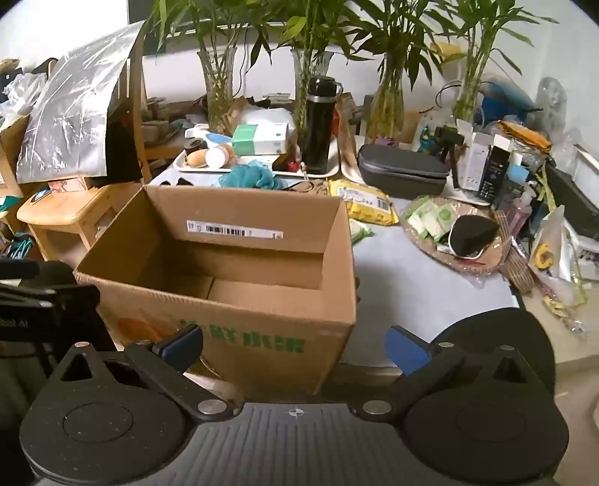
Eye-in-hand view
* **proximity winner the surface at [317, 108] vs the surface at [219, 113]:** The surface at [317, 108]
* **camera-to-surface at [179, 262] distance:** 15.3 in
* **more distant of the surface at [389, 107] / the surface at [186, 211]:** The surface at [389, 107]
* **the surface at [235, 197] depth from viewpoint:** 12.6 in
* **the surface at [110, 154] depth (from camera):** 26.8 in
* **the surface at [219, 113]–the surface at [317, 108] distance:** 13.1 in
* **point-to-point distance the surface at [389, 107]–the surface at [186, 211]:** 24.8 in
